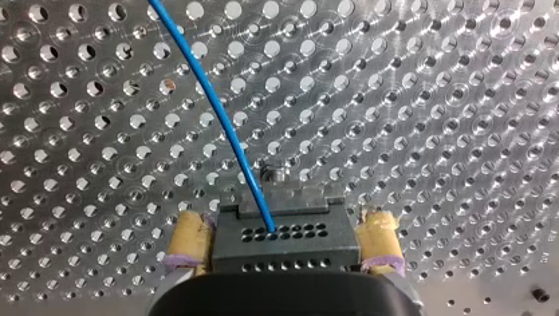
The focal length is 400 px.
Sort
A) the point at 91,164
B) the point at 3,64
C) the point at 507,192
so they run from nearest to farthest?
the point at 3,64
the point at 91,164
the point at 507,192

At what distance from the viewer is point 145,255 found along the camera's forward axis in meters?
0.279

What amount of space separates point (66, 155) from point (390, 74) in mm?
198

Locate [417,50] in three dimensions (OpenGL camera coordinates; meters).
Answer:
(0.078, 0.061, -0.231)

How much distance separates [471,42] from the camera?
0.231 meters

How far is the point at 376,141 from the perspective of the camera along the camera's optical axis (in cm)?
25.3

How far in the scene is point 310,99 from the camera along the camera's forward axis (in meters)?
0.239

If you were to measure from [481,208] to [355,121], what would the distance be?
0.116m

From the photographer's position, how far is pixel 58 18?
21.2cm

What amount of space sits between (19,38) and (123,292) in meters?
0.180

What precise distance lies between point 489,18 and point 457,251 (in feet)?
0.536

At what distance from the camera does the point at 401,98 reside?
24.2 centimetres

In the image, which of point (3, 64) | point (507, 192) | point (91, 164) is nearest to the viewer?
point (3, 64)

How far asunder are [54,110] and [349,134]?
0.173m

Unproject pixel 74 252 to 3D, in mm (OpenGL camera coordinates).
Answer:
(-139, -64, -274)

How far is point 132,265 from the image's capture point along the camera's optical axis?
0.924 ft

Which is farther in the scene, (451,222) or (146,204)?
(451,222)

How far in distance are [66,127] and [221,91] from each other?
94mm

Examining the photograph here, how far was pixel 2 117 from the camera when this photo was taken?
0.232 m

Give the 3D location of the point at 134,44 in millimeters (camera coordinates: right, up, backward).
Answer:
(-78, 61, -220)

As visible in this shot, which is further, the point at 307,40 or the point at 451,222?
the point at 451,222

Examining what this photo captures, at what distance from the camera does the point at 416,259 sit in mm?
297

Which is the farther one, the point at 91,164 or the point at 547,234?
the point at 547,234
